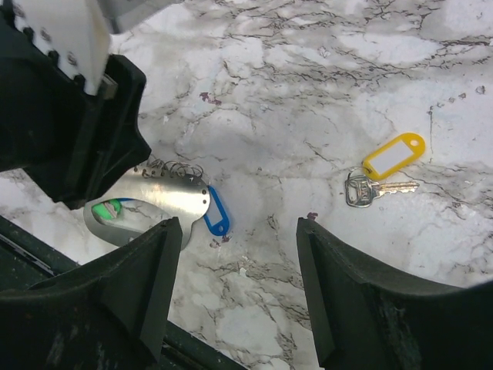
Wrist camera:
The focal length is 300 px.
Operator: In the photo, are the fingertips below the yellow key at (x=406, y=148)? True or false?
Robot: True.
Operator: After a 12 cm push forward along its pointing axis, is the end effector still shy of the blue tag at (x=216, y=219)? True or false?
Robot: false
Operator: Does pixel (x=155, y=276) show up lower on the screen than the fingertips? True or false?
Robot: True.
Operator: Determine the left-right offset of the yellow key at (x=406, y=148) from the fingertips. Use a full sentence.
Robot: Relative to the jaws, the side-to-side position of the yellow key at (x=406, y=148) is 12.6 cm right.
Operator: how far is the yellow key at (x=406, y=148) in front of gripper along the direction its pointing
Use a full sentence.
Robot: Depth-wise, along the approach, the yellow key at (x=406, y=148) lies in front of the fingers by 8.8 cm.
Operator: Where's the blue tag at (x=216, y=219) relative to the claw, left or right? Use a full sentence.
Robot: Horizontally, the blue tag at (x=216, y=219) is offset from the gripper to the left.
